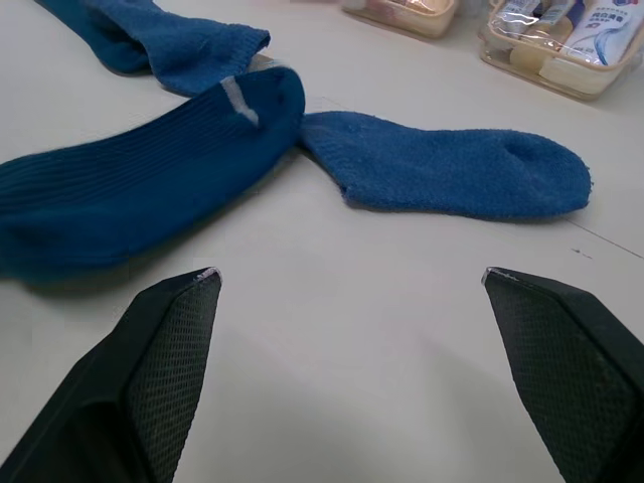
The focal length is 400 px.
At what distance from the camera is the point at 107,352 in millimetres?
61

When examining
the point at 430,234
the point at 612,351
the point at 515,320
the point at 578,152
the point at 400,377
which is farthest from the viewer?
the point at 578,152

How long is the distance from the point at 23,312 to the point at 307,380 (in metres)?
0.102

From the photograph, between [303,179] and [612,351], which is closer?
[612,351]

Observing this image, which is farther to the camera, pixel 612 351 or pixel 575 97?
pixel 575 97

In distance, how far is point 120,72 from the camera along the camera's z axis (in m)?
0.266

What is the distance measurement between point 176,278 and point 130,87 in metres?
0.221

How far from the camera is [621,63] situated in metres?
0.318

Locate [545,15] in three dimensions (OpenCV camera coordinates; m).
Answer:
(0.197, -0.199, 0.339)

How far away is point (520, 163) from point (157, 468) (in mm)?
226

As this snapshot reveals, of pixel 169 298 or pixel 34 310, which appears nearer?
pixel 169 298

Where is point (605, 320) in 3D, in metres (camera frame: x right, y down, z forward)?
(0.049, 0.014, 0.067)

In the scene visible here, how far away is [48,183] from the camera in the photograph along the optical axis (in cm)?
16.1

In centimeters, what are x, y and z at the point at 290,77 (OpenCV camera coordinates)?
(-1.9, -9.7, 23.1)

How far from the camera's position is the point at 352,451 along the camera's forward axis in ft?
0.370

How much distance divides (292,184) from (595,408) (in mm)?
164

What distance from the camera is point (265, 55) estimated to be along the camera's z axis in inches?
12.06

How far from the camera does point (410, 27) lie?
1.243 feet

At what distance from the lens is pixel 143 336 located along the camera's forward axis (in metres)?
0.064

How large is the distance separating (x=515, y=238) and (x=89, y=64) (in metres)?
0.294

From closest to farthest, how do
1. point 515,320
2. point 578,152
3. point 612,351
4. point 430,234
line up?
point 612,351 < point 515,320 < point 430,234 < point 578,152

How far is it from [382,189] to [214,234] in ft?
0.282

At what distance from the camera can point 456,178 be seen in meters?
0.213
